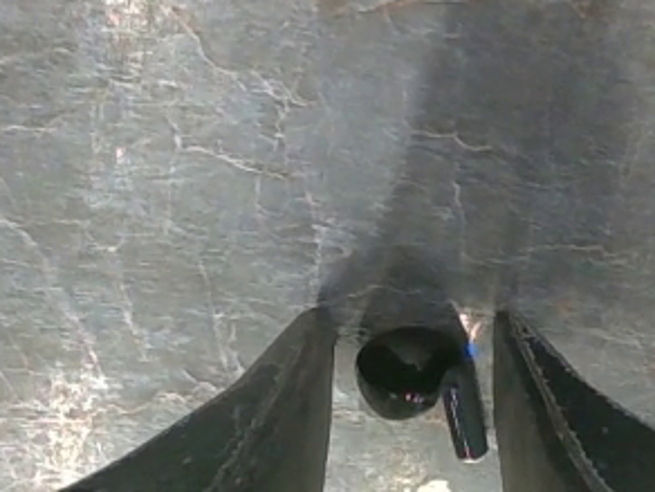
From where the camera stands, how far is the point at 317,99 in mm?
136

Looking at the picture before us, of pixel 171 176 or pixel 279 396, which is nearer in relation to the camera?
pixel 279 396

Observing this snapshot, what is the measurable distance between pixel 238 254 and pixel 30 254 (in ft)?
0.12

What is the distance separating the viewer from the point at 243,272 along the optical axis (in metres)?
0.15

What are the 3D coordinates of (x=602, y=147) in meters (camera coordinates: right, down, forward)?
(0.043, -0.015, 0.133)

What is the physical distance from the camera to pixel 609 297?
144mm

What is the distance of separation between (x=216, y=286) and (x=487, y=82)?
0.191 ft

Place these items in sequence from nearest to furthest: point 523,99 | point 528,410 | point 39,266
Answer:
point 528,410 → point 523,99 → point 39,266

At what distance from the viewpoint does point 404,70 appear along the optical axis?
0.434 ft

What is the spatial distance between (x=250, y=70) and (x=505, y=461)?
69 mm

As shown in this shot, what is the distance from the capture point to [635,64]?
0.13 metres

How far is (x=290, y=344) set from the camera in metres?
0.13

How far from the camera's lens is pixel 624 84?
0.13 m

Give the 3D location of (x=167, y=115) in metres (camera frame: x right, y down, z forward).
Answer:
(-0.025, -0.021, 0.141)

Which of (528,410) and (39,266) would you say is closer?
(528,410)

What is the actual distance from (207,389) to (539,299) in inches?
2.46

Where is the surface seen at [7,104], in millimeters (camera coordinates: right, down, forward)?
(-50, -23, 144)

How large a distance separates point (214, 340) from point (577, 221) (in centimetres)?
6.7

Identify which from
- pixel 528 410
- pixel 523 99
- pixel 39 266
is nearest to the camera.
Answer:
pixel 528 410

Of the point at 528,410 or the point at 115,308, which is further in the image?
the point at 115,308

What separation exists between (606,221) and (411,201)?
0.104 feet

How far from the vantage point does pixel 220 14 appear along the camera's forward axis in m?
0.13

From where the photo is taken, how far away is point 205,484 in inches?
3.22
